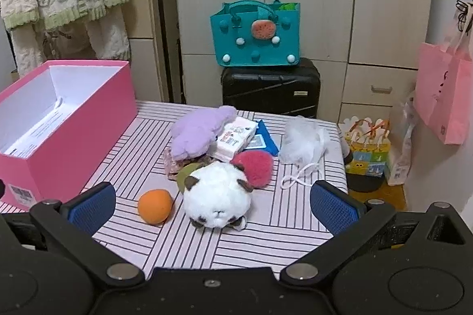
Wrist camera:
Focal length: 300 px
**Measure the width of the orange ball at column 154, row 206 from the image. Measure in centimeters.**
roughly 4.4 centimeters

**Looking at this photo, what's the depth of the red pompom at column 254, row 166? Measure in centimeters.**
roughly 38.5 centimeters

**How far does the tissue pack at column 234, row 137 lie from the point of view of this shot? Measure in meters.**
roughly 0.433 meters

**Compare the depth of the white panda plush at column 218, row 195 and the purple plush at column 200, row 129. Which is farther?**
the purple plush

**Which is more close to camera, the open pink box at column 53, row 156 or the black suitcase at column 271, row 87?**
the open pink box

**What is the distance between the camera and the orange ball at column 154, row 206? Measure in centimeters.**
roughly 34.0 centimeters

